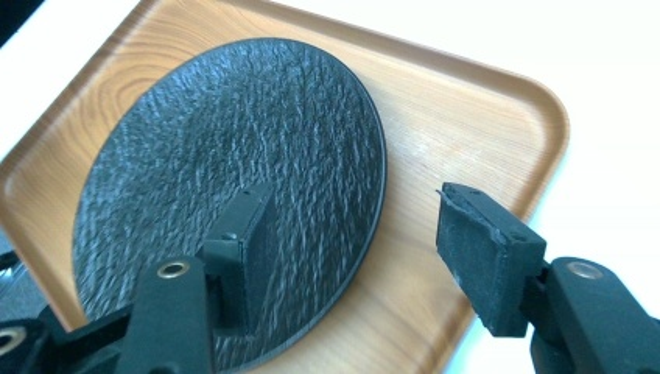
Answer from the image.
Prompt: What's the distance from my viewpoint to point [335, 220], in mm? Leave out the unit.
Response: 176

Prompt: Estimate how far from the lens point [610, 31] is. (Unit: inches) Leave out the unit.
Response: 7.2

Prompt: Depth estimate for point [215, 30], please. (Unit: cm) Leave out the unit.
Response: 28.9

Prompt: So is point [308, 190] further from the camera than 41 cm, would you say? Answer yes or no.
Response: No

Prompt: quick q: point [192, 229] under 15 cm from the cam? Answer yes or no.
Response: No

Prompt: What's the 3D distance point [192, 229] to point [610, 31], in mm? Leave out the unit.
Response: 267

